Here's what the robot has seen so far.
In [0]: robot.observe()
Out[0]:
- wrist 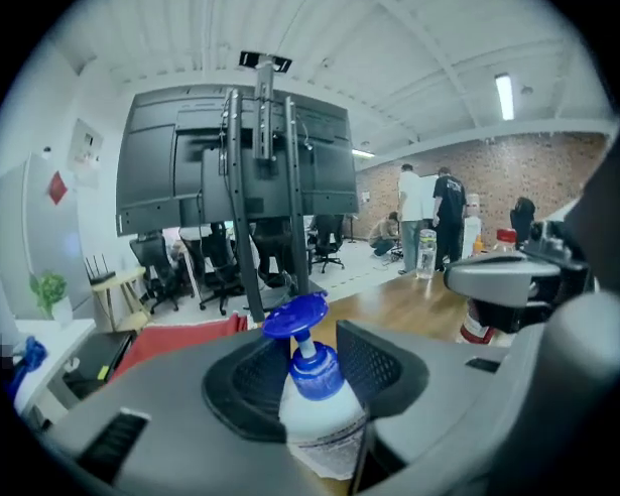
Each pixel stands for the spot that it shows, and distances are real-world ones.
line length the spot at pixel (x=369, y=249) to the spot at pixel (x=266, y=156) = 12.9 ft
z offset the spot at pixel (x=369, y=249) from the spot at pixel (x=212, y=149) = 11.5 ft
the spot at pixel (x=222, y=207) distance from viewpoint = 1.7 ft
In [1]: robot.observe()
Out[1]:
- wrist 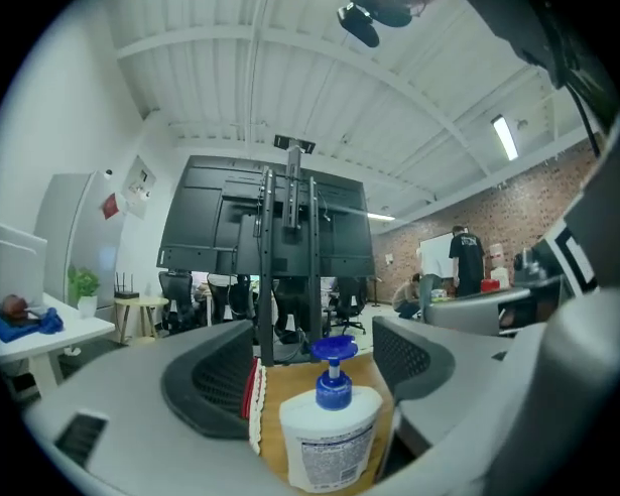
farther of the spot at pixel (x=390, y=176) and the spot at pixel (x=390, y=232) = The spot at pixel (x=390, y=232)
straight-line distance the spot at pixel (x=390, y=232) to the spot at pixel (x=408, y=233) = 2.2 ft
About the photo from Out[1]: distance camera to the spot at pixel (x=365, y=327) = 8.8 ft
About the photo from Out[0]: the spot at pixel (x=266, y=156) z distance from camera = 1.7 ft
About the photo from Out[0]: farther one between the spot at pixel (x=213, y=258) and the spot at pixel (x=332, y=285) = The spot at pixel (x=332, y=285)
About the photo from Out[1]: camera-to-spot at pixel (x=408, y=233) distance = 13.4 ft
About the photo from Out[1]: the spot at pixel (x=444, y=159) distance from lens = 6.8 ft
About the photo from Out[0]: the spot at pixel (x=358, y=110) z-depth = 6.6 ft
